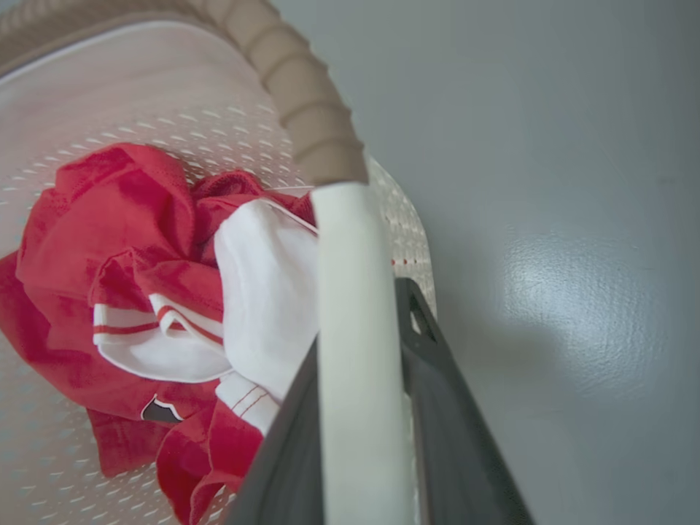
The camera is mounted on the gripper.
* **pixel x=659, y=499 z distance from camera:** 0.189 m
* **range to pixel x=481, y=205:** 0.217 m
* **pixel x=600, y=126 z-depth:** 0.197 m
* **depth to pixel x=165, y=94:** 0.152 m
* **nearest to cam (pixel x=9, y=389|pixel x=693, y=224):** Pixel x=693, y=224
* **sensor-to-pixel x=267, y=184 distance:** 0.203 m
